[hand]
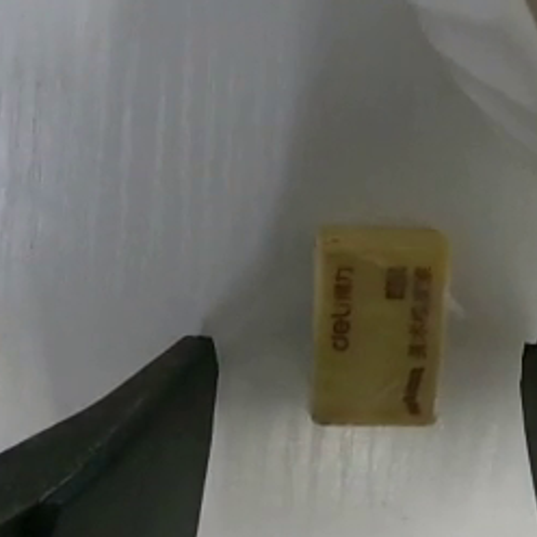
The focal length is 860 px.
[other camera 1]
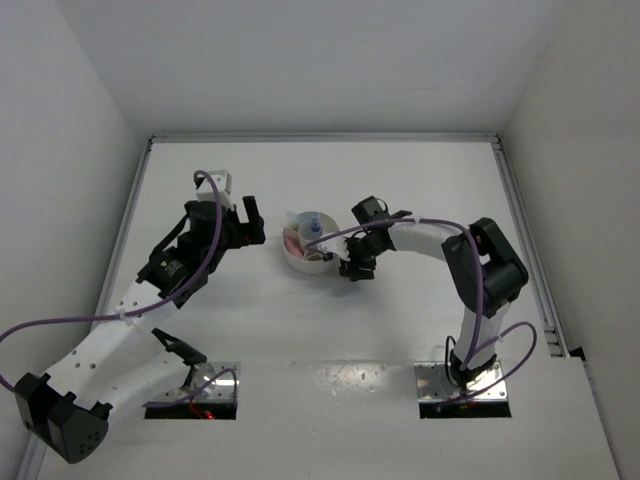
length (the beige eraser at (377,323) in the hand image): 3.3cm
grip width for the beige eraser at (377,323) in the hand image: 2.1cm
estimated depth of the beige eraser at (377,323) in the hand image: 13.7cm
